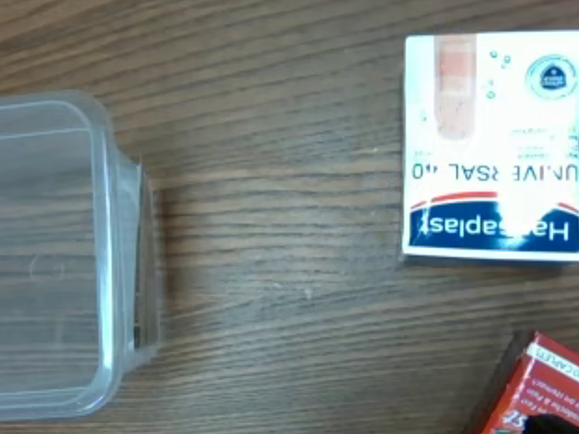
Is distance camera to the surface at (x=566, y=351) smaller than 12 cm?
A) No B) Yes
A
